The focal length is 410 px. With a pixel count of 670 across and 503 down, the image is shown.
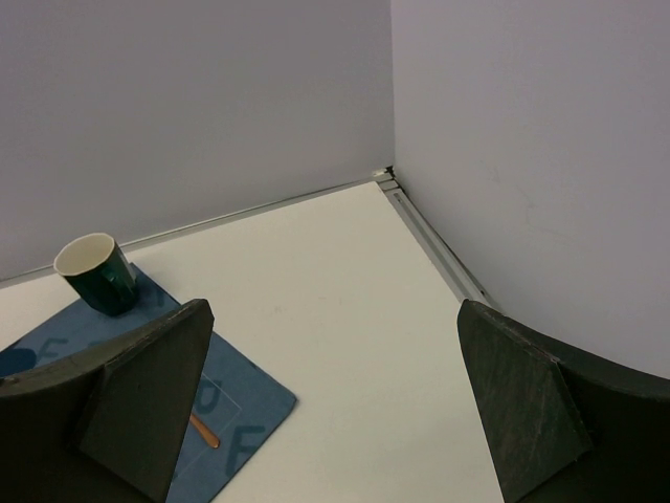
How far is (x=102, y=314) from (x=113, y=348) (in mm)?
623

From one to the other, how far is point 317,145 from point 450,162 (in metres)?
0.262

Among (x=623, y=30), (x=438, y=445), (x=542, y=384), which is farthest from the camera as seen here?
(x=438, y=445)

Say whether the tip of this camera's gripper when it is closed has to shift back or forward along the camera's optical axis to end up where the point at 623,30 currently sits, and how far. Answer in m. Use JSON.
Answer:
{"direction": "forward", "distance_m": 0.152}

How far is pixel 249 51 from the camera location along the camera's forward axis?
62.4 cm

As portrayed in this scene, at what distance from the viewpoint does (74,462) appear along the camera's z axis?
73 mm

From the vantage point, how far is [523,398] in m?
0.096

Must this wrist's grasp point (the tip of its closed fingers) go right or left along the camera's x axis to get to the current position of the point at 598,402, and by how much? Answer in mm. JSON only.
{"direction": "right", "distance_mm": 44}

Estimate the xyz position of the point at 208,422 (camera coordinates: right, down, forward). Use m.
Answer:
(-0.146, 0.205, 0.487)

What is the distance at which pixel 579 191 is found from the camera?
1.271 feet

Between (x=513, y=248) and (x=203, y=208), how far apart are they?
545mm

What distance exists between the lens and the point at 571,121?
371mm

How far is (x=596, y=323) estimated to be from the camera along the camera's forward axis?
16.42 inches

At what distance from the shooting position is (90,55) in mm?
564

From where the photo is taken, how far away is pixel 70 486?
7.4 centimetres

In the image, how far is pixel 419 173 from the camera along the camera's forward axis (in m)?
0.736

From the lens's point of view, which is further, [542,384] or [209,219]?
[209,219]

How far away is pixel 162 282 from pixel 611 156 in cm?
62.0

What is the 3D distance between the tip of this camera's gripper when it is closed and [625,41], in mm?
318

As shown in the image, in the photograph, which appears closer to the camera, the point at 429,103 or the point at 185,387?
the point at 185,387

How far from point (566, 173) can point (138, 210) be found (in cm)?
67.4

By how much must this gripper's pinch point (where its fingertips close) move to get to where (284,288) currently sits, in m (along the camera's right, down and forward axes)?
(-0.071, 0.038, 0.478)

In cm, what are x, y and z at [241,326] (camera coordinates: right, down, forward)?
(-12.8, 10.8, 58.6)

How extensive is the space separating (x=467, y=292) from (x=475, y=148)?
8.00 inches

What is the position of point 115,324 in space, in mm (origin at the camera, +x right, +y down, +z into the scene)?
(-324, 112, 616)

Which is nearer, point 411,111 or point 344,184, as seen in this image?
point 411,111

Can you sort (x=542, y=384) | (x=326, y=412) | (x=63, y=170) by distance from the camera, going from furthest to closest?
(x=63, y=170), (x=326, y=412), (x=542, y=384)
